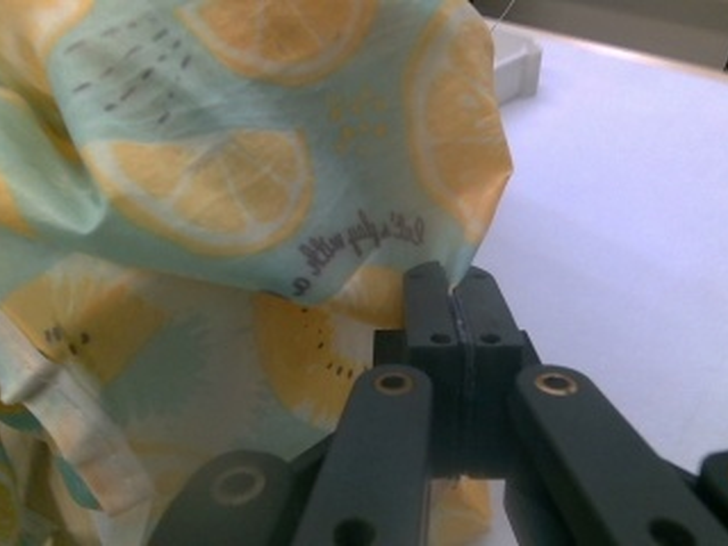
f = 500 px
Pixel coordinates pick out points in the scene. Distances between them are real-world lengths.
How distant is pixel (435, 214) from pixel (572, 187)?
21.9 centimeters
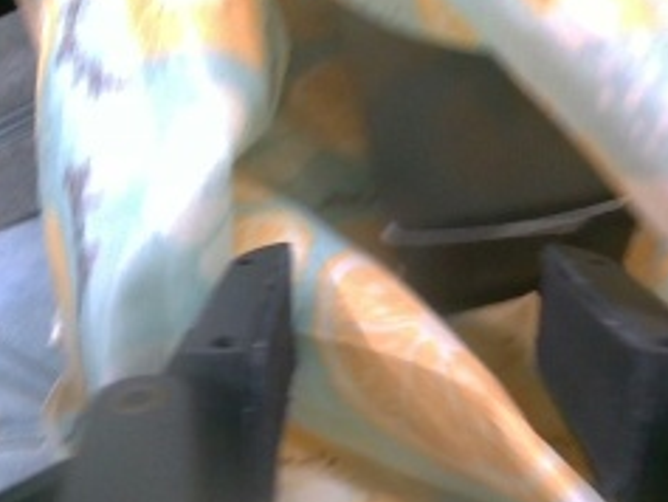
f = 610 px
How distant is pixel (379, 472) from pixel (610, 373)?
3.8 centimeters
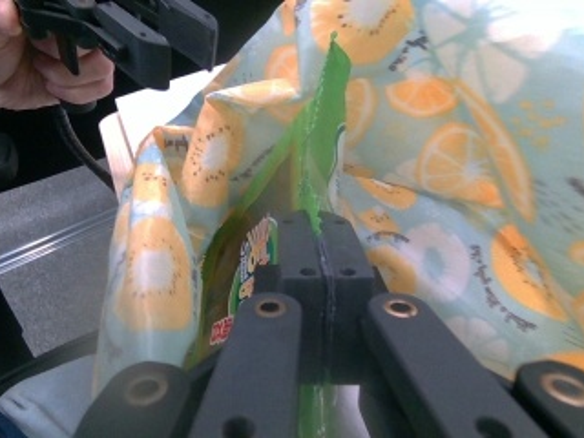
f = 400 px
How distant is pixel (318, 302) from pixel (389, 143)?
11.8 centimeters
